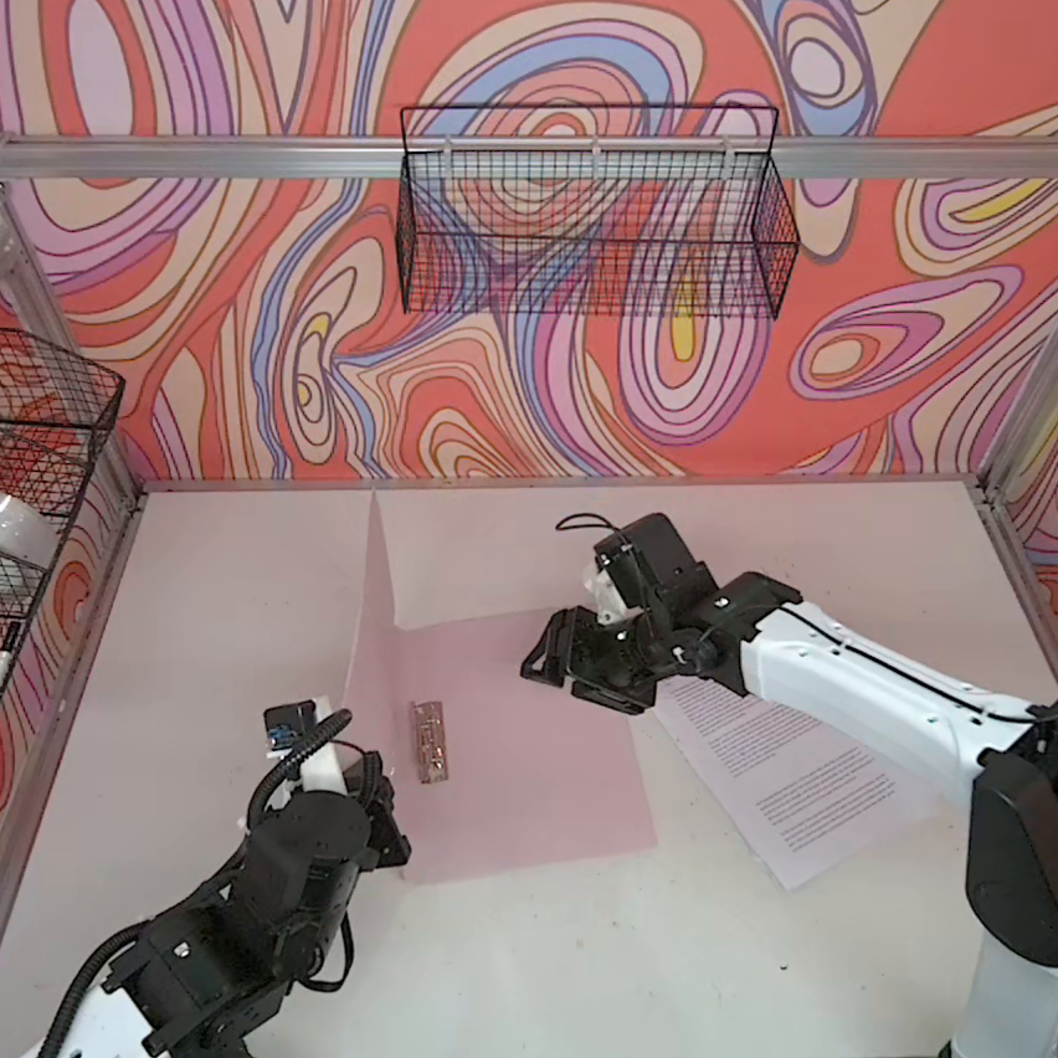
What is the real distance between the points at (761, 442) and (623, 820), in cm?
57.9
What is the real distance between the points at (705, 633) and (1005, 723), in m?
0.202
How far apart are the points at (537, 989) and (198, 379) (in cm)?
81.8
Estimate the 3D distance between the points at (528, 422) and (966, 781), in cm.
81.1
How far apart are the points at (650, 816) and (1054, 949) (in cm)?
46.0
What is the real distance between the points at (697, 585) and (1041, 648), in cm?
61.4
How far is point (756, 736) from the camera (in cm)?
98.4
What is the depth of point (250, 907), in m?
0.565
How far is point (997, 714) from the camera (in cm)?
51.7
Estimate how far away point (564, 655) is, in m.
0.777
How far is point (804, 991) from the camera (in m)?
0.830
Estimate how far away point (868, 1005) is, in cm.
82.2
